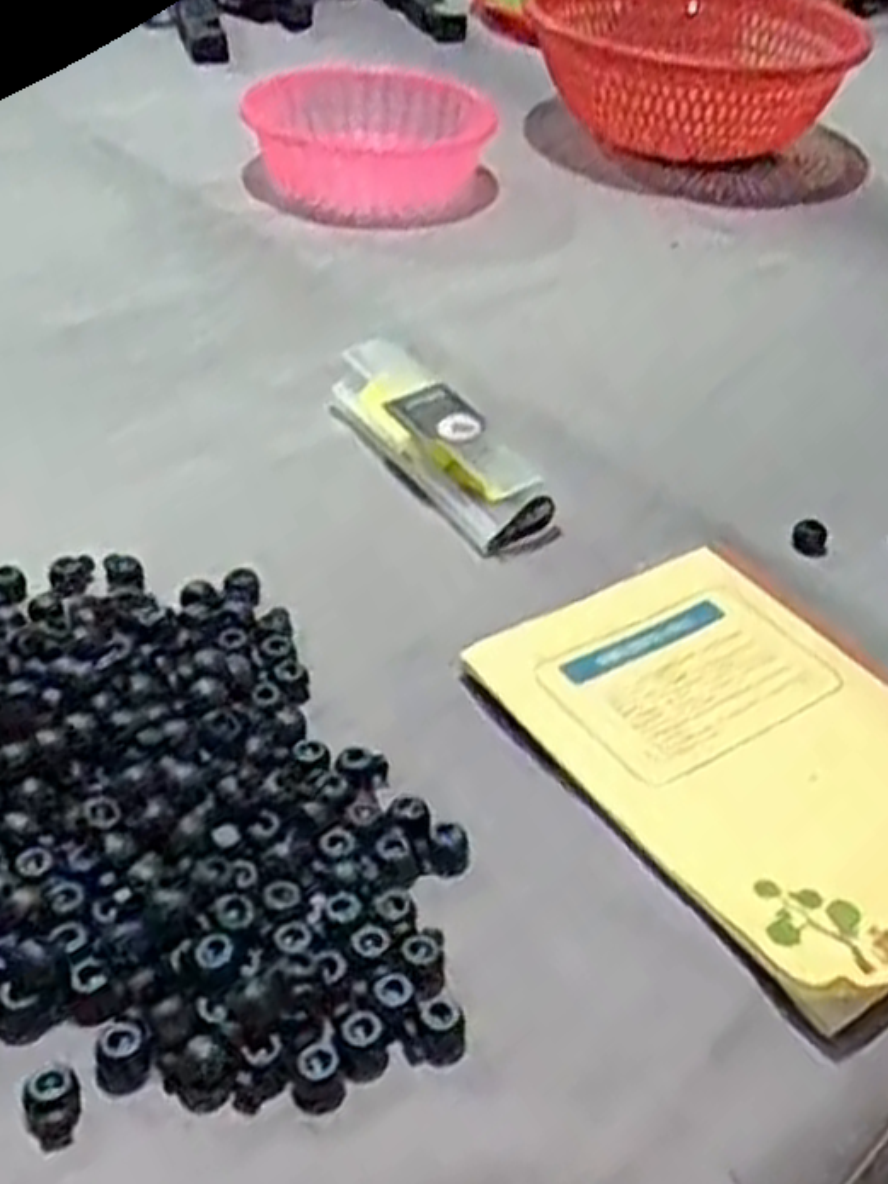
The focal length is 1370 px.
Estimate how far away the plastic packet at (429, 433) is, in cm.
66.8
